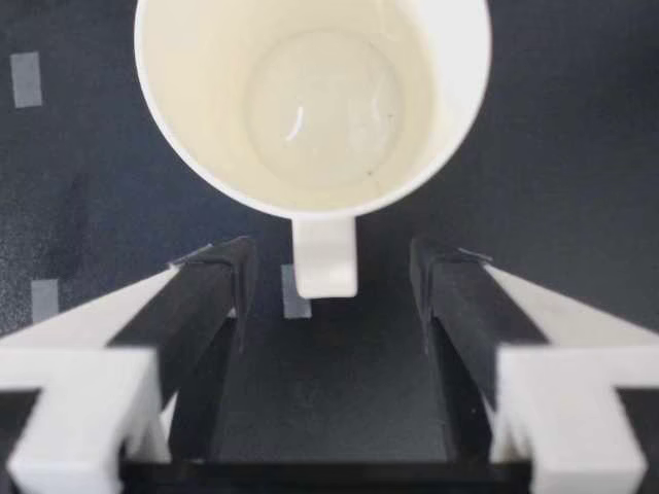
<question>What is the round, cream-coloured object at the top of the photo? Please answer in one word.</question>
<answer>Cup</answer>
<question>Between the handle at 326,262 and the cup at 310,114, how far is it? Round it.</question>
<answer>Roughly 8 centimetres.</answer>
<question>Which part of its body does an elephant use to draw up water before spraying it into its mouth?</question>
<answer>An elephant uses its trunk to draw up water.</answer>
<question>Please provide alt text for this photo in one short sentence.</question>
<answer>A gripper's two jaws are positioned on either side of the handle of a pale cup on a dark surface.</answer>
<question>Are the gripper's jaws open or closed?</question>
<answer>They are open.</answer>
